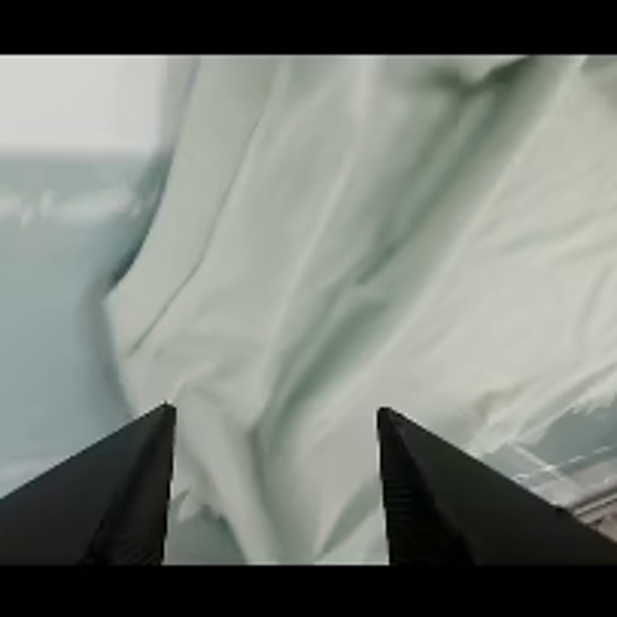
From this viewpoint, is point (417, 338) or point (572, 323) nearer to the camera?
point (417, 338)

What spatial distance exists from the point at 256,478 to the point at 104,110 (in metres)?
0.200

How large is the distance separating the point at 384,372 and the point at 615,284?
0.571 feet

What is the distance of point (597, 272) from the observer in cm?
42.4

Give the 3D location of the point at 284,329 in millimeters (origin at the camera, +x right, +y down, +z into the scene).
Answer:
(-10, 9, 305)

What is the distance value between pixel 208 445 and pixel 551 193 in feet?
0.663

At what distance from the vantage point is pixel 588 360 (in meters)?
0.481

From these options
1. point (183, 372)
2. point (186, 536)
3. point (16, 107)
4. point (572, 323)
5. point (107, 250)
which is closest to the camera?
point (16, 107)

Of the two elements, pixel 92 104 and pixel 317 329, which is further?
pixel 317 329

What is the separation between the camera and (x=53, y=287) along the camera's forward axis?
0.234m

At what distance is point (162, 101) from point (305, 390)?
0.519 feet

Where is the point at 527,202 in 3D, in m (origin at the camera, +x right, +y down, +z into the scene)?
(0.104, -0.050, 0.350)

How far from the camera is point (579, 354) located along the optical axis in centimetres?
46.9

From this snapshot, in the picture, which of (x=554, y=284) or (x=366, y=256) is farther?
(x=554, y=284)

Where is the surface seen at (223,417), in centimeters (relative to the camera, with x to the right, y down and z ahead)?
(-3.7, 4.7, 31.2)

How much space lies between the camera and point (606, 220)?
15.67 inches

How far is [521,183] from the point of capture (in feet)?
1.115

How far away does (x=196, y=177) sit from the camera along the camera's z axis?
241 mm

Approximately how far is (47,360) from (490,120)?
0.199 meters

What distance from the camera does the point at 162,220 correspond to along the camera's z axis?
24.3cm

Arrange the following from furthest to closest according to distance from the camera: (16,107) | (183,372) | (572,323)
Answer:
1. (572,323)
2. (183,372)
3. (16,107)

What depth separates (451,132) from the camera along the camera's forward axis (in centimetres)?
29.6

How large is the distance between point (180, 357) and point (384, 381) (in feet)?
0.406
